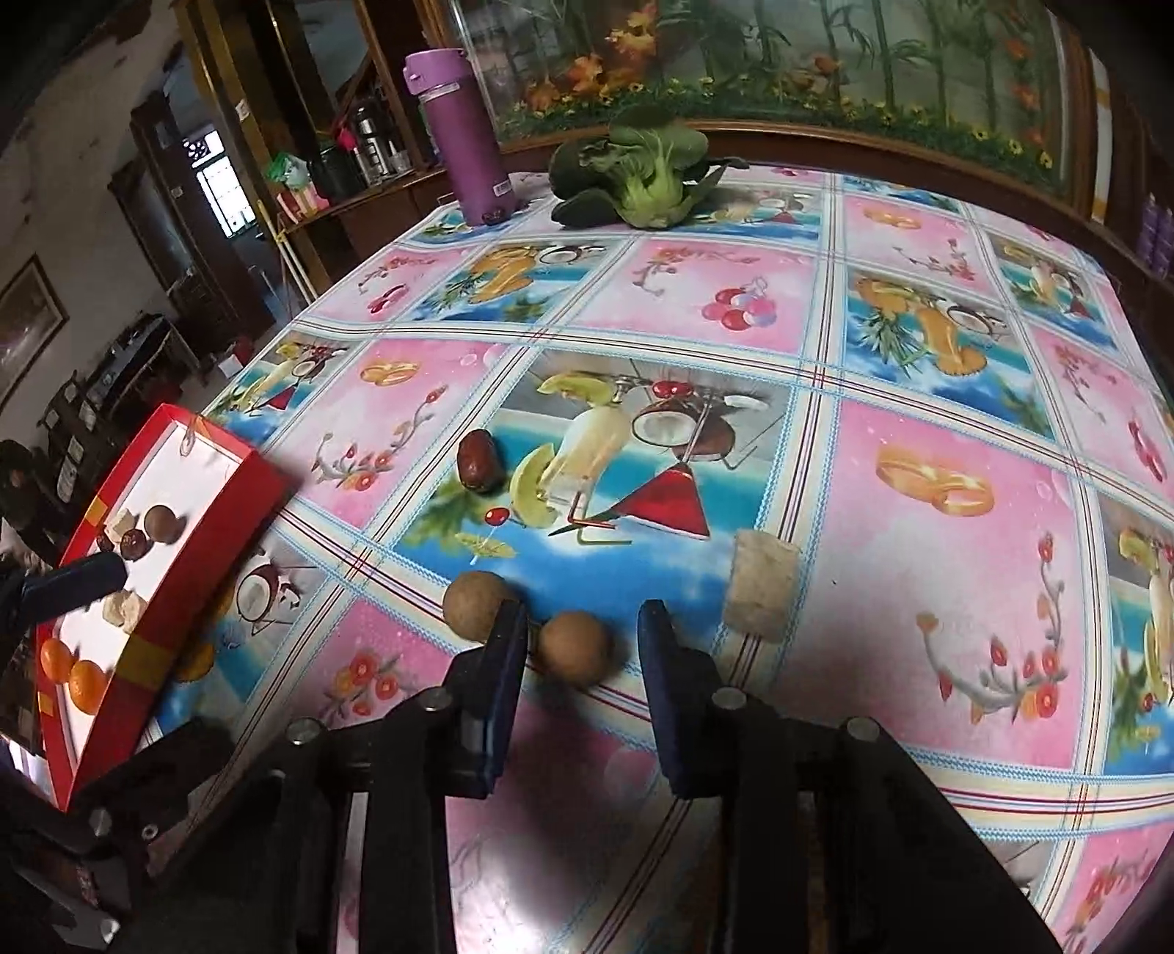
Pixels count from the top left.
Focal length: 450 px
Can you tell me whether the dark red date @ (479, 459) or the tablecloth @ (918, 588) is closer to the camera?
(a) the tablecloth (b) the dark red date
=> (a) the tablecloth
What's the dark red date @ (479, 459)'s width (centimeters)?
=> 1.7 cm
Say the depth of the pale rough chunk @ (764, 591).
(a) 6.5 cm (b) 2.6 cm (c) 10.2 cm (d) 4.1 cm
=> (c) 10.2 cm
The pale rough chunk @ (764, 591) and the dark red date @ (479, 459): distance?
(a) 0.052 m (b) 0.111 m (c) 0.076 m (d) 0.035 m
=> (b) 0.111 m
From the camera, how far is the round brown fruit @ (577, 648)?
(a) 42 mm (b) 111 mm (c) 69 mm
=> (b) 111 mm
